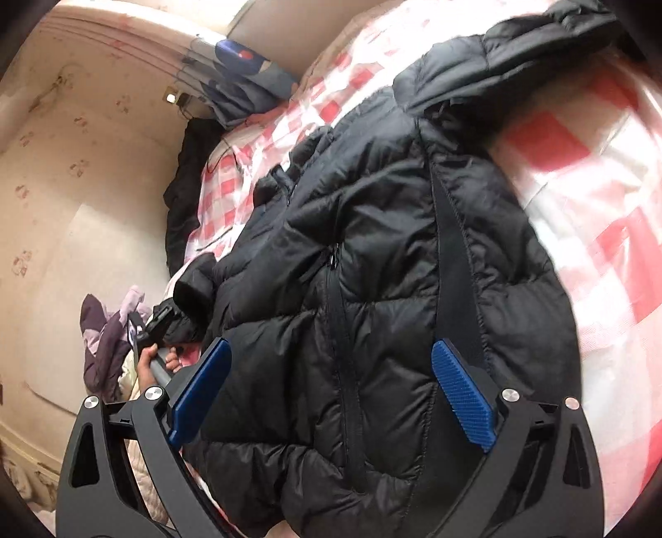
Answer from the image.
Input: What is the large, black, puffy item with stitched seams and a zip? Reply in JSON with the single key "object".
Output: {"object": "jacket"}
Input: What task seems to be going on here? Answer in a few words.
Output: Handling or folding a jacket
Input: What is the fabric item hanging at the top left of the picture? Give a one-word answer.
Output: Curtain
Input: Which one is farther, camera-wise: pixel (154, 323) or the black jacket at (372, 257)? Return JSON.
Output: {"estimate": "pixel (154, 323)"}
